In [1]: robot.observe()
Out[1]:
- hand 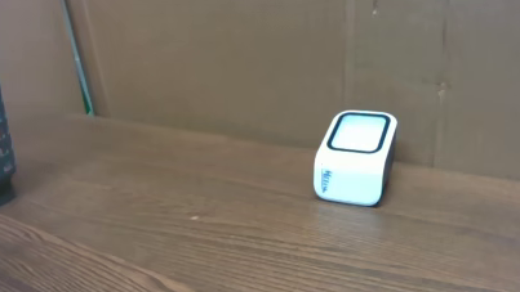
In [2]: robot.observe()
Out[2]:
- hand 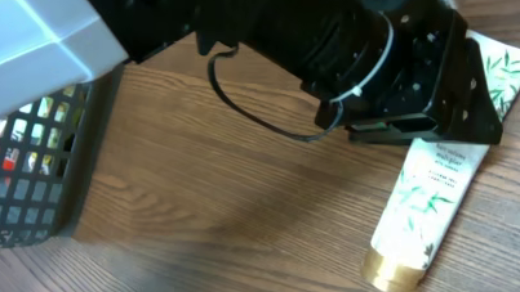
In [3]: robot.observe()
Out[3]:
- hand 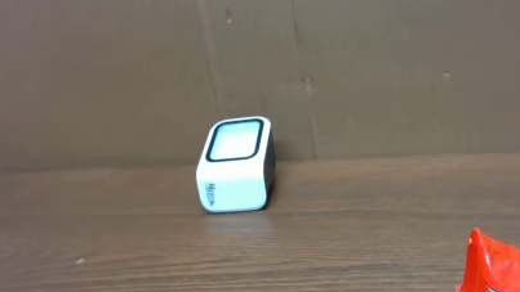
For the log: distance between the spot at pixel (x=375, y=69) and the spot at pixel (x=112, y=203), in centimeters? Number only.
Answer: 43
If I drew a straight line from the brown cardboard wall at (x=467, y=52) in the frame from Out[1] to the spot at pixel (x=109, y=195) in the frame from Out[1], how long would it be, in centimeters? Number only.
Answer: 54
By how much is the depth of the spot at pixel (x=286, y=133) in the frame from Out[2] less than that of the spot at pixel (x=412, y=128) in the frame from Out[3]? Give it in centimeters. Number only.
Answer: 15
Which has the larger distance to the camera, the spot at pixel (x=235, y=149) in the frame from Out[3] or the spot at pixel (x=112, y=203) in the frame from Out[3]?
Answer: spot at pixel (x=112, y=203) in the frame from Out[3]
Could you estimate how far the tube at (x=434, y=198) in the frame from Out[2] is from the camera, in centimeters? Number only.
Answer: 31
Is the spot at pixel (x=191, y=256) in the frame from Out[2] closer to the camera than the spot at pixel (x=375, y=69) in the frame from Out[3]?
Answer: yes
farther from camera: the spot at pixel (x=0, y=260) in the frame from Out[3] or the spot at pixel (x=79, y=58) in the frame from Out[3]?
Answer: spot at pixel (x=79, y=58) in the frame from Out[3]
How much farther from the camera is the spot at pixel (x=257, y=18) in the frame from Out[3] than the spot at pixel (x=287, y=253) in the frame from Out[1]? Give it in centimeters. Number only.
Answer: 17
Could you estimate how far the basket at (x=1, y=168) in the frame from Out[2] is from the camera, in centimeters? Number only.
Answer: 53
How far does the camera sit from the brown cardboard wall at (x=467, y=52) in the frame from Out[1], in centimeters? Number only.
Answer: 54
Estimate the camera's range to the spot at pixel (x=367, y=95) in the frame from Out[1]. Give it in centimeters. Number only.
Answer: 64
